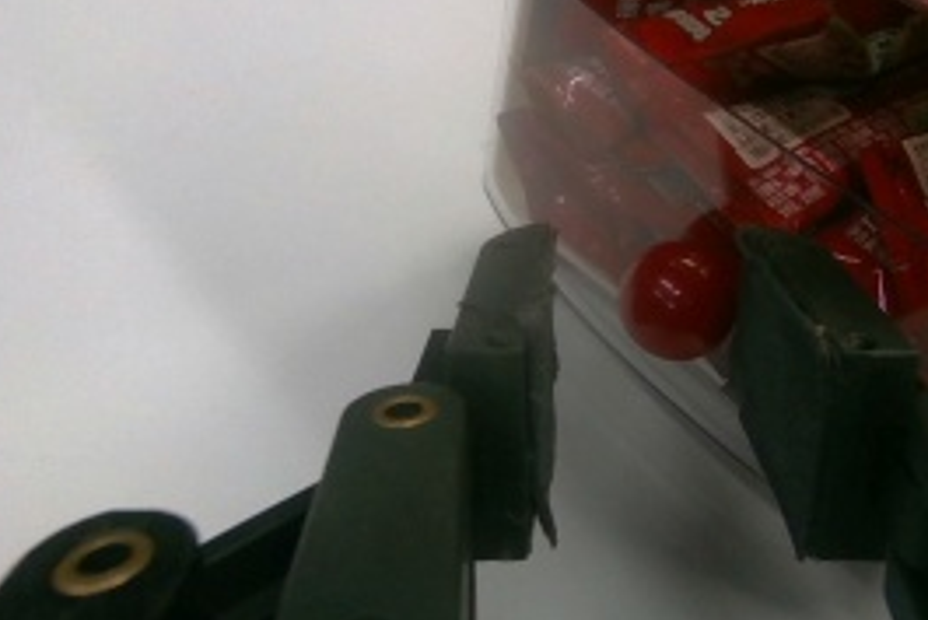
(1) Give me the depth of the red knob. [centimeters]
Solution: Approx. 8.9cm
(2) Set the gripper width for the red knob: how wide is it in centimeters?
Solution: Approx. 1.3cm
